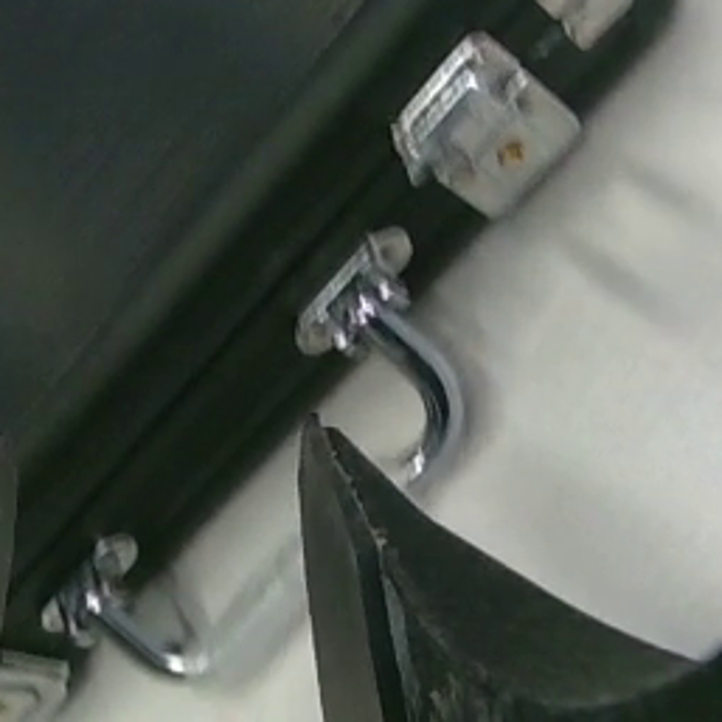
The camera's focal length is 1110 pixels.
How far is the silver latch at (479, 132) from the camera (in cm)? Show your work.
Actual span ≈ 2.8 cm
Edges: (436, 179), (533, 77)
Apparent span = sqrt((533 - 436)^2 + (179 - 77)^2) = 141 px
Distance from the camera = focal length * actual span / apparent span = 1110 * 2.8 / 141 = 22.0 cm
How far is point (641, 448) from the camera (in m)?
0.216
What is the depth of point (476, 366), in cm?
25.1
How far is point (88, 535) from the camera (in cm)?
27.4
